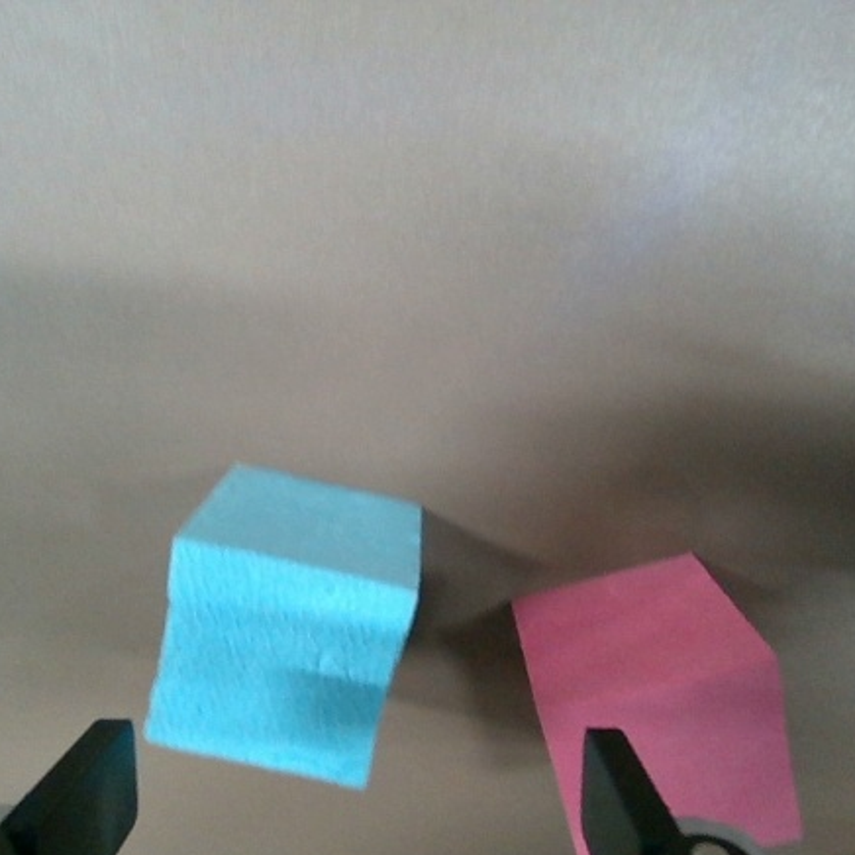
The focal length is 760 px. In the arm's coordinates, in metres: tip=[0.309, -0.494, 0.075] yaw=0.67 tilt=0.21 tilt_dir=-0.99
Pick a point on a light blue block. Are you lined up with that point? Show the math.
Light blue block: pixel (287, 650)
Where the gripper would land: (367, 706)
Gap right in the image ≈ -0.019 m
Gap up in the image ≈ 0.015 m
Image right, in the arm's axes = (cos(yaw), sin(yaw)) = (cos(0.67), sin(0.67)) = (0.784, 0.621)
Image up, in the arm's axes = (-sin(yaw), cos(yaw)) = (-0.621, 0.784)
Move = gap right · image right + gap up · image up = -0.019 · (0.784, 0.621) + 0.015 · (-0.621, 0.784) = (-0.024, 0.000) m
Target = tip + move = (0.309, -0.494) + (-0.024, 0.000) = (0.285, -0.494) m
Length of the move = √((-0.024)² + 0.000²) = 0.024 m
Lined up (within 0.02 m)? 0.024 ≥ 0.02, so no
